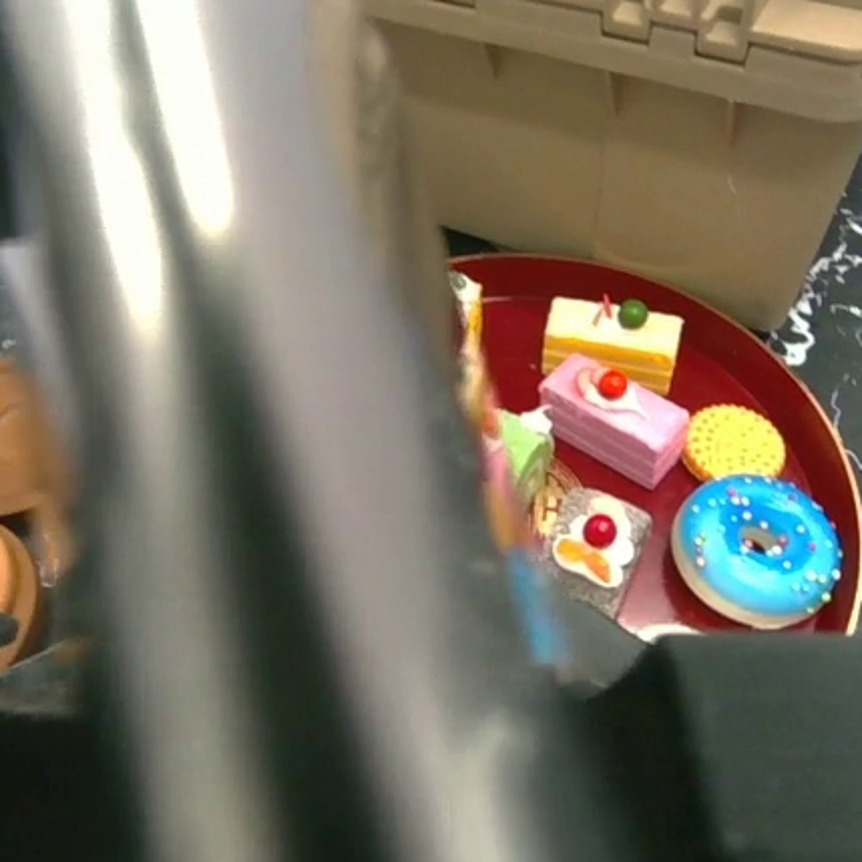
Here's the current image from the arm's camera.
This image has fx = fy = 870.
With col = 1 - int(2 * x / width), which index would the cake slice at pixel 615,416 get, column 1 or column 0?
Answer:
Column 0
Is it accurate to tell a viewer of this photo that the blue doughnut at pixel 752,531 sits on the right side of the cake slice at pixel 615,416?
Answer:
Yes
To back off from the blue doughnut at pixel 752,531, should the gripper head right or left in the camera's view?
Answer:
Left
